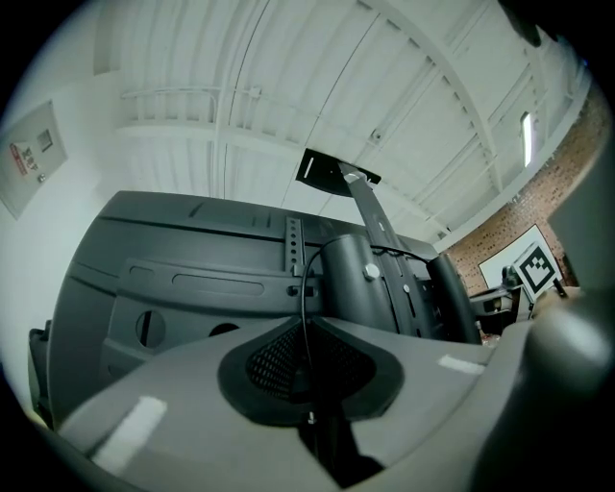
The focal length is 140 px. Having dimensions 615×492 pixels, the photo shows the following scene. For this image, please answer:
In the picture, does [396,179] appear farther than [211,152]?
Yes

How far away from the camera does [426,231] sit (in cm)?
253.3

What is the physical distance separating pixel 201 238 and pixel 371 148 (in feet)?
5.578

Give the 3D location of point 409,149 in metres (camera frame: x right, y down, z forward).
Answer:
(1.171, -1.098, 1.231)

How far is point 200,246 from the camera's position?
0.204 meters

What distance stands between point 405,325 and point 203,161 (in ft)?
6.213

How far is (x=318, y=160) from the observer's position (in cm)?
36.2

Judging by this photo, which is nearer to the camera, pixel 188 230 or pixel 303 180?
pixel 188 230

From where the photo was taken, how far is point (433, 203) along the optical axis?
191.2cm

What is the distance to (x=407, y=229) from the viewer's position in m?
2.452

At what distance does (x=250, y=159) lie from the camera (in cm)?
129.1

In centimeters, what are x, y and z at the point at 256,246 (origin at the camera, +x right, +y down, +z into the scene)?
(-8.4, -0.1, 23.9)

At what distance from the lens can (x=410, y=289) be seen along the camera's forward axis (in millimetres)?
176

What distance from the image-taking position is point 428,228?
8.039 ft

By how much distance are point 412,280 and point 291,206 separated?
6.051ft

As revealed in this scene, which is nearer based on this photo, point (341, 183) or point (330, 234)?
point (330, 234)

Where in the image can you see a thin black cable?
(303, 316)

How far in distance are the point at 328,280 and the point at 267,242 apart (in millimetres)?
161
